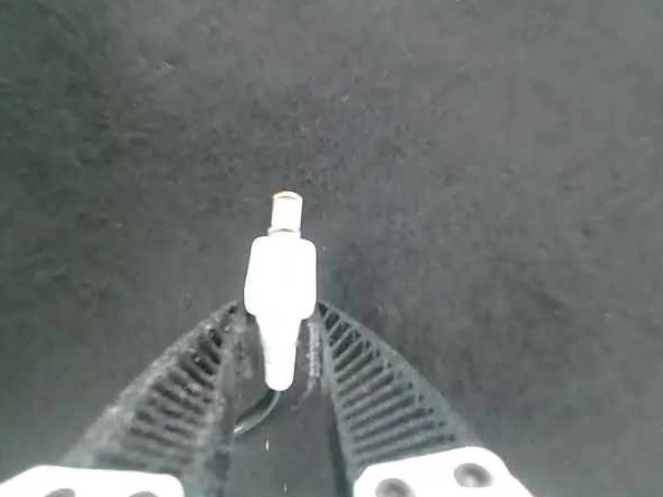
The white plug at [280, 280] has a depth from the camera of 5 in.
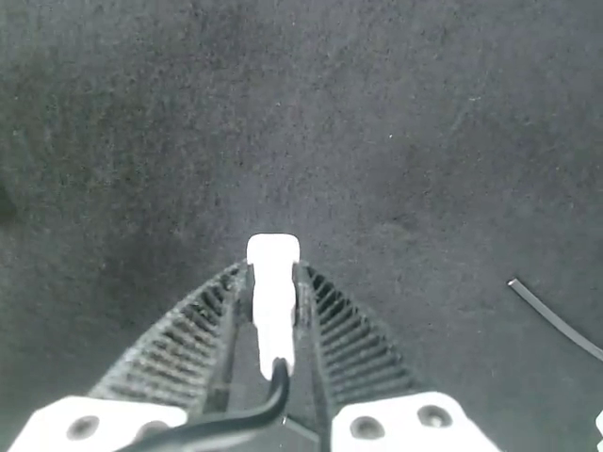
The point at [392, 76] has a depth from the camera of 7 in.
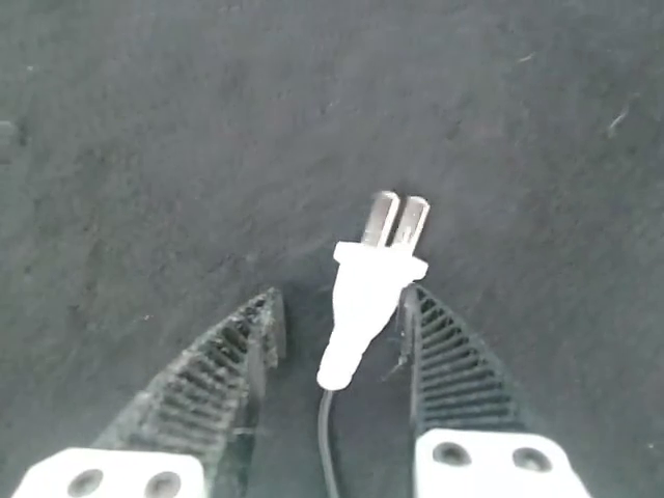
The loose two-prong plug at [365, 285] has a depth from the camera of 5 in.
